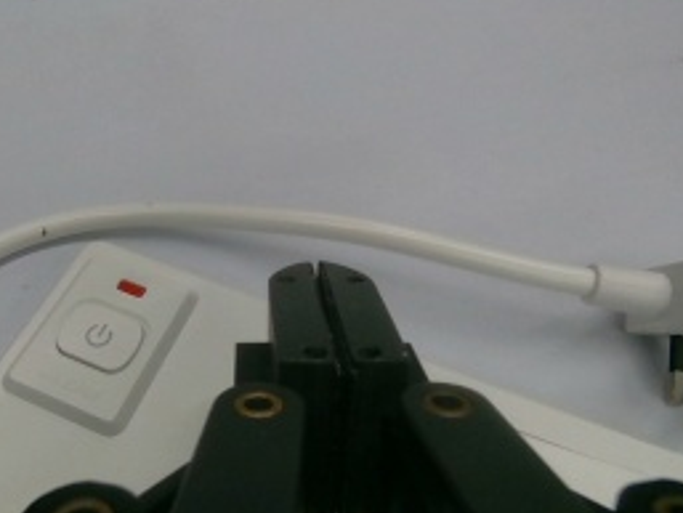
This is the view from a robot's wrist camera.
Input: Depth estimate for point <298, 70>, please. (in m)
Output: about 0.227 meters
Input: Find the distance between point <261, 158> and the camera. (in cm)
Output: about 19.7 centimeters
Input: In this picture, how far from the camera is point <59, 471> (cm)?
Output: about 10.5 centimeters
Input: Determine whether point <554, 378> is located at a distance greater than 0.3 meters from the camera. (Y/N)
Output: N
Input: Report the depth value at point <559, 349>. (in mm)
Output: about 168 millimeters
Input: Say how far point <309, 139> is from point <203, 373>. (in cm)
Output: about 10.9 centimeters
